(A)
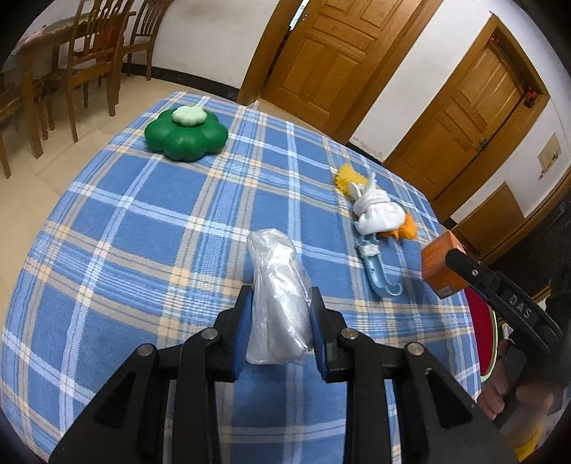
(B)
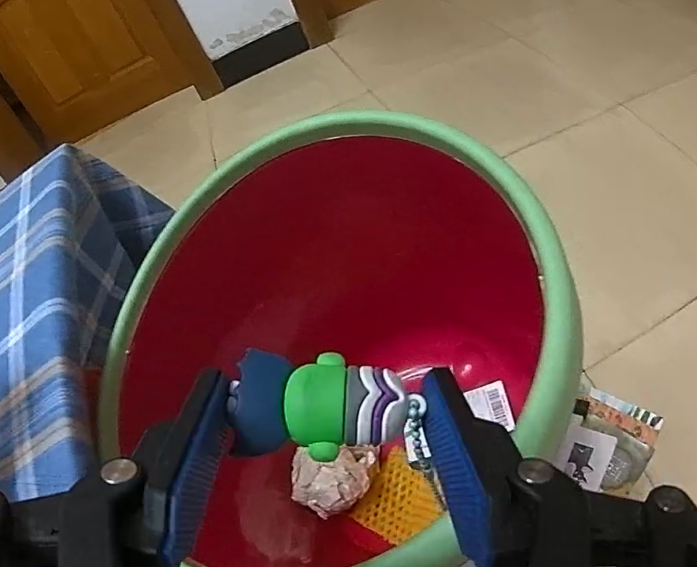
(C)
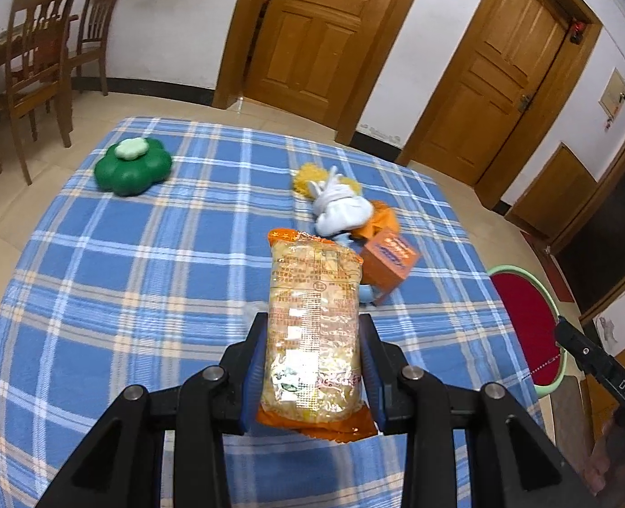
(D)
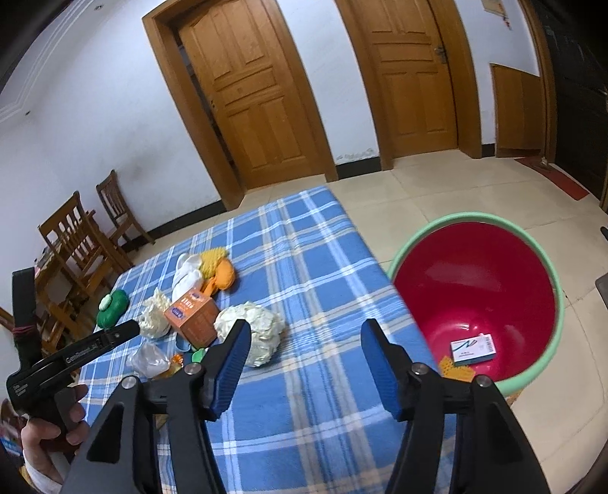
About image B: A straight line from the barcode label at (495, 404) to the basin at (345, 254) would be 16.9 centimetres long.
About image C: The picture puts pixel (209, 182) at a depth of 29.1 centimetres.
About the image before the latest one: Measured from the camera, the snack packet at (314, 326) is 9.8 centimetres away.
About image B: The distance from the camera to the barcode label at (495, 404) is 36.5 centimetres.
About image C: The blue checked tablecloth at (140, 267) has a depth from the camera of 20.0 centimetres.
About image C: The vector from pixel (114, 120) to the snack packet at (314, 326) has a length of 189.8 centimetres.
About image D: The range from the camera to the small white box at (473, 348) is 33.2 centimetres.
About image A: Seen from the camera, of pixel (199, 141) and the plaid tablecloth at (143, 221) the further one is pixel (199, 141).
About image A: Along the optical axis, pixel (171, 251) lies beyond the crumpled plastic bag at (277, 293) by 4.4 centimetres.
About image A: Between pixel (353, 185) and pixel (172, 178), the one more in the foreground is pixel (172, 178).
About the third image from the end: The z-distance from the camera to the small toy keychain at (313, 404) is 11.0 centimetres.
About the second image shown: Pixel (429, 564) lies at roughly 12.9 centimetres from the camera.
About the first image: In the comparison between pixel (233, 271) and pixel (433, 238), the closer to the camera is pixel (233, 271).
